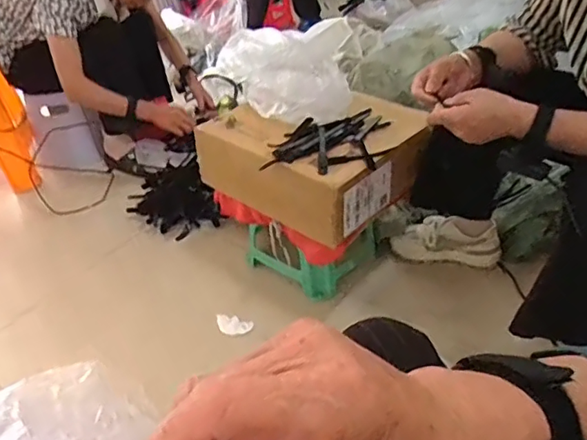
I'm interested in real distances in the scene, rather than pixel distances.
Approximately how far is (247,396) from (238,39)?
227.7cm

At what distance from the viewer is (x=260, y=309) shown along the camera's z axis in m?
1.241

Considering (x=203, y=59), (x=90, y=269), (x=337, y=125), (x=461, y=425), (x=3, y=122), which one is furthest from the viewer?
(x=203, y=59)

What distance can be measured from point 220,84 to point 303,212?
1108 millimetres

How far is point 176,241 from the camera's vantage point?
1.488 m

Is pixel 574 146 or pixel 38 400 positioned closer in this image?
pixel 574 146

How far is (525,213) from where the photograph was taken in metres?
1.262

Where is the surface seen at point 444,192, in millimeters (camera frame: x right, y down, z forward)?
(360, -65, 1319)

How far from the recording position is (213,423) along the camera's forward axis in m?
0.160

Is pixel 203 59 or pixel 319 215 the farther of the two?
pixel 203 59

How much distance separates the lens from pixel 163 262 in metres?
1.454

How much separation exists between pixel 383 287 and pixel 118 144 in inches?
39.76

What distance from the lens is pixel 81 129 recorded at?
71.80 inches

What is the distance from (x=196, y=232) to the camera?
58.62 inches

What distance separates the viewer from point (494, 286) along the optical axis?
1.224 metres

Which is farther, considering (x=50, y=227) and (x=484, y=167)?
(x=50, y=227)

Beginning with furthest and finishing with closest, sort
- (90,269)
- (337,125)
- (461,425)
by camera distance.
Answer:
(90,269) > (337,125) > (461,425)

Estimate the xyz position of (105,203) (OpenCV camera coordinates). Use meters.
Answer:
(-0.547, -0.047, 1.599)

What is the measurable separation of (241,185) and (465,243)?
20.42 inches

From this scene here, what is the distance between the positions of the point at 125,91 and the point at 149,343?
86.9 cm

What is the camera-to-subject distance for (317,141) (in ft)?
3.524

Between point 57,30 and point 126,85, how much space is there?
1.012 feet

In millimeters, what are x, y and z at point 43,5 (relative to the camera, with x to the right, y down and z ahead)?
(-664, -570, 1459)
